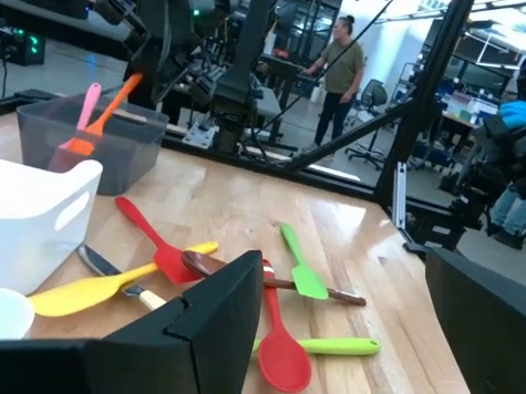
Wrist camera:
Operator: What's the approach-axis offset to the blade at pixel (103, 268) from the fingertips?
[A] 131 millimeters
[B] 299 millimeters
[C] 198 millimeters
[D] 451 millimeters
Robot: [C] 198 millimeters
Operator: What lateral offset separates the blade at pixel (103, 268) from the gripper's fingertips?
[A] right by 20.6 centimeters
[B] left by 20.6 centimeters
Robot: [B] left by 20.6 centimeters
